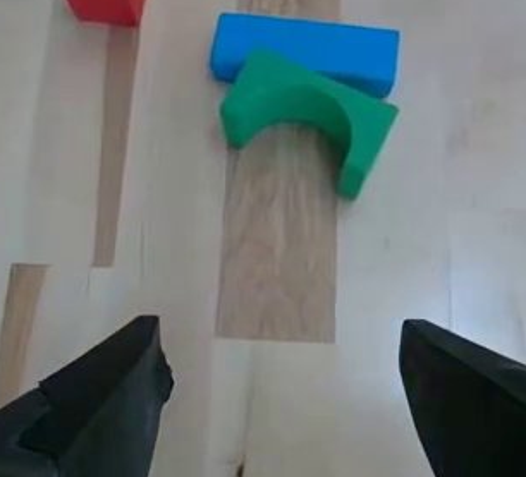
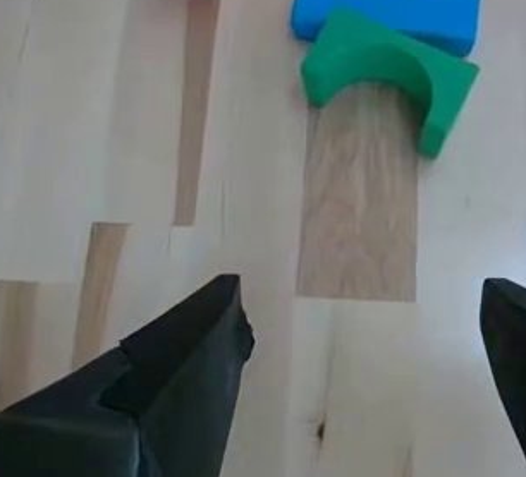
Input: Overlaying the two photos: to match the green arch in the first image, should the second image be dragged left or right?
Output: Left.
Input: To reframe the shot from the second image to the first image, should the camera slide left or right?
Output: Right.
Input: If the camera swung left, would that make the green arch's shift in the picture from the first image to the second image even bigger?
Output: Yes.
